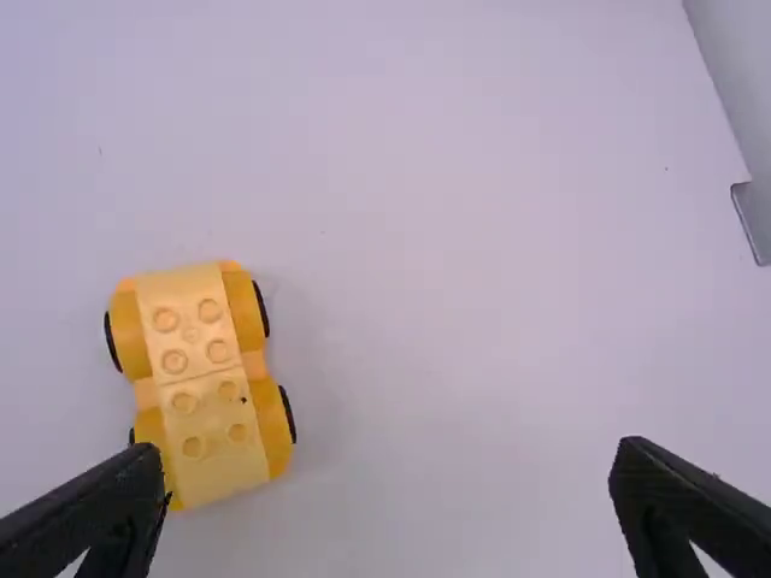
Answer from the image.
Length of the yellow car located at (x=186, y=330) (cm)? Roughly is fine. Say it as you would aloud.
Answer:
nine centimetres
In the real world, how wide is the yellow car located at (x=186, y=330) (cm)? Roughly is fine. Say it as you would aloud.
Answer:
five centimetres
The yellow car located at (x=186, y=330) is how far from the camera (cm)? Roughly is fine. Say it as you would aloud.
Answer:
eighteen centimetres
